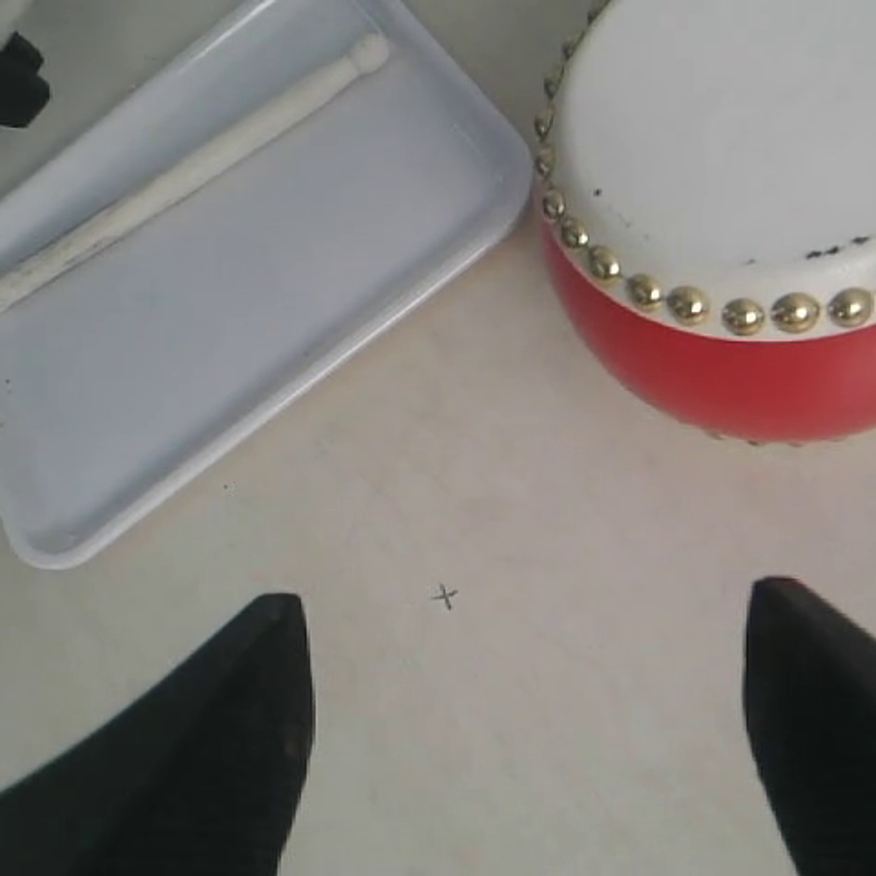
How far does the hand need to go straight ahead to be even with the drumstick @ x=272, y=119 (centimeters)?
31.4

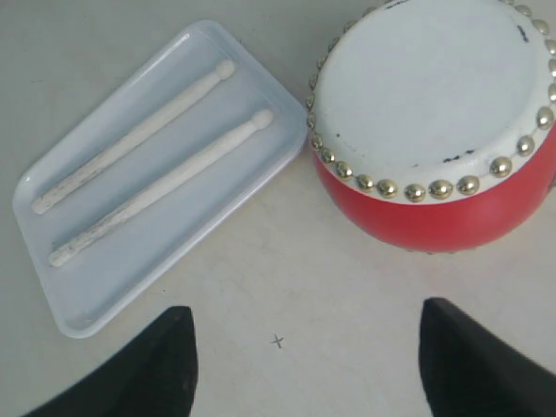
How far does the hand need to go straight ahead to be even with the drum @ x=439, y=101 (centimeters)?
11.4

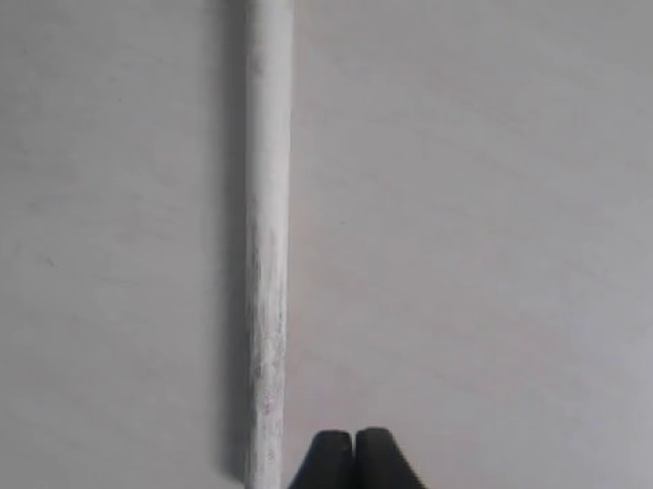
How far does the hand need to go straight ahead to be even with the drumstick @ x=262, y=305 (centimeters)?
11.0

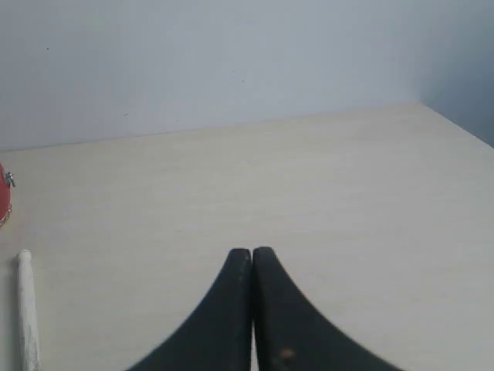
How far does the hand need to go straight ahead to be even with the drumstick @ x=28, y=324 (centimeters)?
17.2

